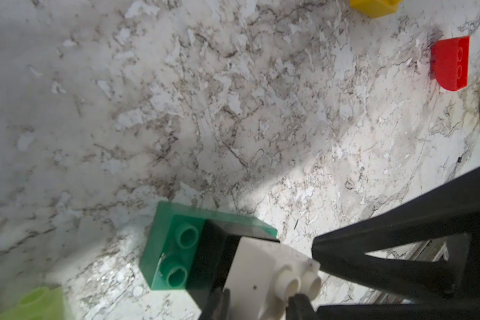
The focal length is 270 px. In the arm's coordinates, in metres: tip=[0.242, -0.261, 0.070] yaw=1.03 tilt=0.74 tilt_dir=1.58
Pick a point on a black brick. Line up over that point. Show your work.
Black brick: pixel (212, 247)
Where the gripper would land: (255, 303)
Error right in the image ≈ -0.002 m
Error up in the image ≈ 0.009 m
Image right, in the arm's axes = (cos(yaw), sin(yaw)) = (cos(1.03), sin(1.03)) = (0.515, 0.857)
Image up, in the arm's axes = (-sin(yaw), cos(yaw)) = (-0.857, 0.515)
Move = error right * image right + error up * image up = -0.002 * (0.515, 0.857) + 0.009 * (-0.857, 0.515) = (-0.009, 0.003) m
New position = tip + move = (0.242, -0.261) + (-0.009, 0.003) = (0.233, -0.258) m
Distance to move = sqrt((-0.009)^2 + 0.003^2) = 0.009 m
Lined up before moving (within 0.02 m)? 0.009 < 0.02, so yes
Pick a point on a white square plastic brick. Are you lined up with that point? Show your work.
White square plastic brick: pixel (259, 264)
Where the gripper would land: (255, 303)
Error right in the image ≈ 0.000 m
Error up in the image ≈ 0.013 m
Image right, in the arm's axes = (cos(yaw), sin(yaw)) = (cos(1.03), sin(1.03)) = (0.515, 0.857)
Image up, in the arm's axes = (-sin(yaw), cos(yaw)) = (-0.857, 0.515)
Move = error right * image right + error up * image up = 0.000 * (0.515, 0.857) + 0.013 * (-0.857, 0.515) = (-0.011, 0.007) m
New position = tip + move = (0.242, -0.261) + (-0.011, 0.007) = (0.231, -0.254) m
Distance to move = sqrt((-0.011)^2 + 0.007^2) = 0.013 m
Lined up (within 0.02 m)? 0.013 < 0.02, so yes
